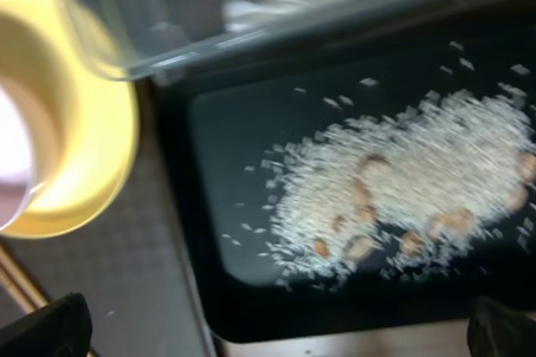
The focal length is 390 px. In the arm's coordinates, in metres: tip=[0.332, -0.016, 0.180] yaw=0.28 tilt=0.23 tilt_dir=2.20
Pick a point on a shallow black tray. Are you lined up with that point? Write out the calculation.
Shallow black tray: at (234, 111)
Spot straight below the gripper: (296, 181)
Offset right in the picture ≈ -0.044 m
Offset up in the picture ≈ 0.049 m
Picture right, in the arm's axes = (cos(yaw), sin(yaw)) = (cos(0.28), sin(0.28)) = (0.961, 0.276)
Picture up, in the arm's axes = (-sin(yaw), cos(yaw)) = (-0.276, 0.961)
Move = offset right * picture right + offset up * picture up = -0.044 * (0.961, 0.276) + 0.049 * (-0.276, 0.961) = (-0.056, 0.035) m
New position = tip + move = (0.332, -0.016) + (-0.056, 0.035) = (0.276, 0.019) m
Length of the move = sqrt((-0.056)^2 + 0.035^2) = 0.066 m
Lined up (within 0.02 m)? 0.066 >= 0.02, so no
